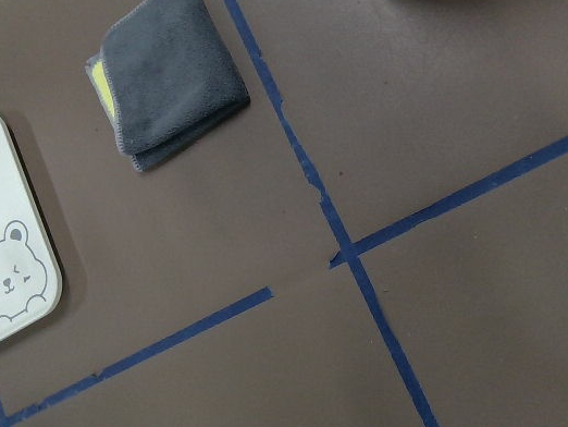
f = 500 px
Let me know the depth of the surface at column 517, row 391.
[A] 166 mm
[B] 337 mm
[B]
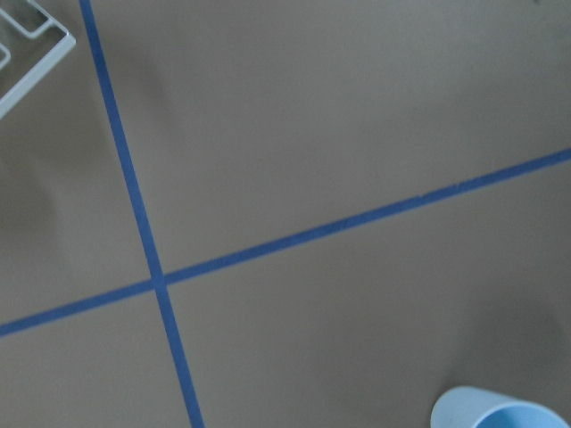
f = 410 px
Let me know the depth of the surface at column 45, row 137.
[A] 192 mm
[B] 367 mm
[B]
